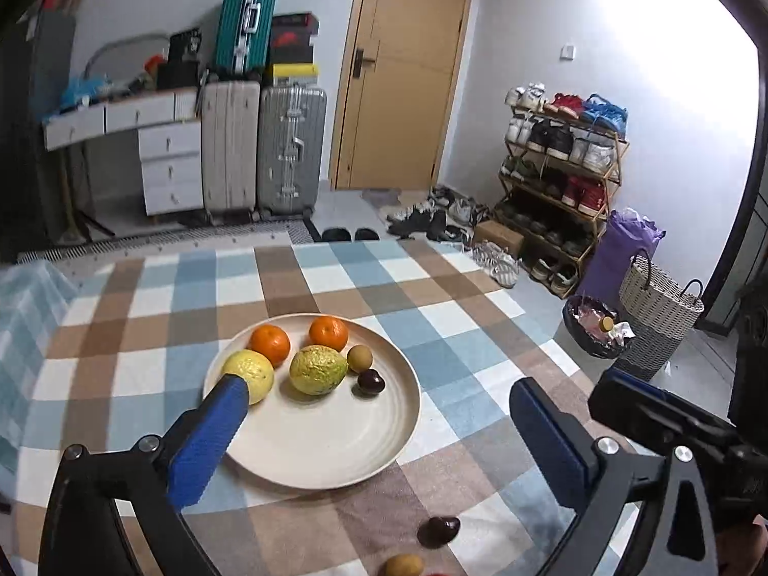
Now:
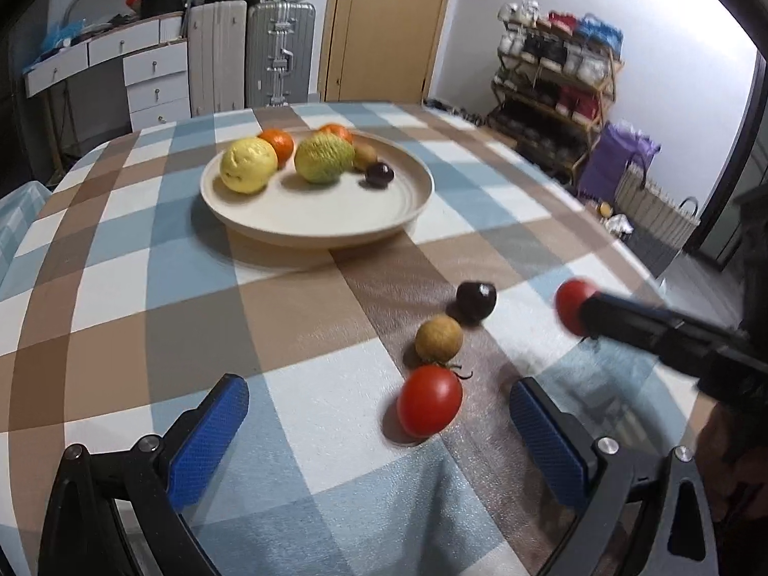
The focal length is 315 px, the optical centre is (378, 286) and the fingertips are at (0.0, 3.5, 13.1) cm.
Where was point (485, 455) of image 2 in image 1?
out of view
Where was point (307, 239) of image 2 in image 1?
[301, 486]
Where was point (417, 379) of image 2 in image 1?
out of view
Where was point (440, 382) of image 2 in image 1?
out of view
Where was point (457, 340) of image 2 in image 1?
[416, 573]
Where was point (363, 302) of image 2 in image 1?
[350, 529]
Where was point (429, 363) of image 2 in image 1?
out of view
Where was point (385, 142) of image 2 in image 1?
[381, 334]
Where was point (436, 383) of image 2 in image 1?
out of view
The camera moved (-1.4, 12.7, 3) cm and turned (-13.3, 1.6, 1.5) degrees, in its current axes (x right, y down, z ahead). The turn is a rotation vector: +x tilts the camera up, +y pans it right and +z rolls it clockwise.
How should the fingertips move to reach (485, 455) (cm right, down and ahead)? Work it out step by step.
Same point in image 1: out of view, so can't triangulate
Depth by eye ~ 13.2 cm
Right of the camera ~ 5.3 cm
Down from the camera ~ 8.4 cm
Offset = (right, down, depth) - fingertips = (5.3, 8.4, 13.2) - (0.0, 3.5, 13.1) = (5.3, 4.9, 0.1) cm
Between the fingers? no
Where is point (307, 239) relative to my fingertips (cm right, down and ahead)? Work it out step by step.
Same point in image 1: (301, 486)
Lens distortion: too large to triangulate
Depth by eye ~ 18.4 cm
Right of the camera = (x - centre x) * depth / focal length = (307 - 378) * 18.4 / 315 = -4.1 cm
Down from the camera = (y - centre y) * depth / focal length = (239 - 286) * 18.4 / 315 = -2.7 cm
Offset = (right, down, depth) - fingertips = (-4.1, -2.7, 18.4) - (0.0, 3.5, 13.1) = (-4.1, -6.2, 5.3) cm
Between the fingers? no
